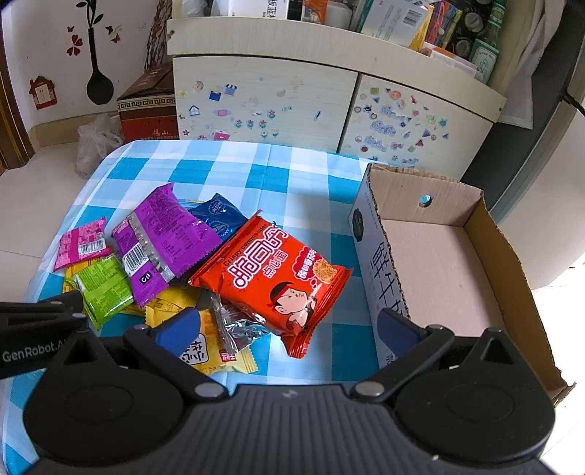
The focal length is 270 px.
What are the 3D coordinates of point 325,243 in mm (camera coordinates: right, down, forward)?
(41, -3, 306)

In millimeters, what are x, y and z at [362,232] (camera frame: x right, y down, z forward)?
(78, -15, 284)

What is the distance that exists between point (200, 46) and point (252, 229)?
27.2 cm

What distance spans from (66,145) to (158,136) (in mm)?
694

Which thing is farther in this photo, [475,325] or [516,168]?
[516,168]

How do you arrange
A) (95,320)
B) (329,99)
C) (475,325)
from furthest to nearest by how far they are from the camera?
(329,99) → (475,325) → (95,320)

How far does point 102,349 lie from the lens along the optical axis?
0.208 ft

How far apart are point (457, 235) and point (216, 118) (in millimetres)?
396

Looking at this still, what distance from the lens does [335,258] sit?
0.294 m

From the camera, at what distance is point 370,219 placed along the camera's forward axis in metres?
0.262

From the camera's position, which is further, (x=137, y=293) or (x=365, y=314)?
(x=365, y=314)

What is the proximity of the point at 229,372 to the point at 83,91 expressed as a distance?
1.106 m

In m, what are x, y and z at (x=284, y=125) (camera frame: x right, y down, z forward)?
(-0.007, -0.184, 0.388)

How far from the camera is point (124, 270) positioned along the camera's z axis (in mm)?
224

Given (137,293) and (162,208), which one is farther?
(162,208)

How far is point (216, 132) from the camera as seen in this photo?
395mm

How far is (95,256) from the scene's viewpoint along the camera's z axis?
225mm

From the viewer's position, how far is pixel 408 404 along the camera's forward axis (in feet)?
0.158

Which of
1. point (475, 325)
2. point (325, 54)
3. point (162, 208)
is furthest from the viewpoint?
point (325, 54)

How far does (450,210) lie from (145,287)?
37.1 cm

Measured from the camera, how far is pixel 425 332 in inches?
3.40

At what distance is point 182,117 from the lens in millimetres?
370

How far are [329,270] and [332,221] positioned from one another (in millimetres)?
119
